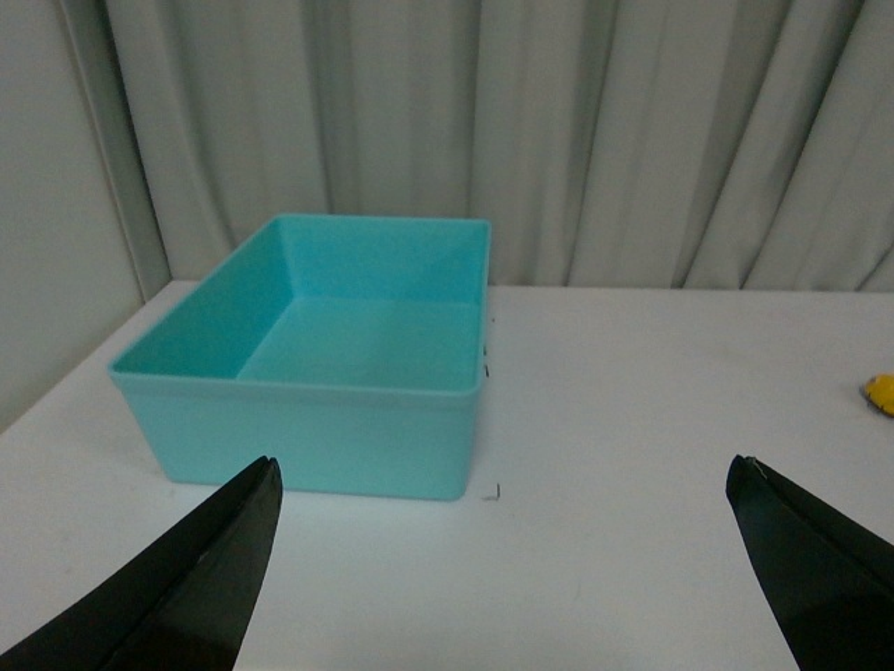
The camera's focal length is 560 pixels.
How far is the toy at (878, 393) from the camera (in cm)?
54.4
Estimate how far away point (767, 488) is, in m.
0.090
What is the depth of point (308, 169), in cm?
59.5
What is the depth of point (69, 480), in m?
0.436
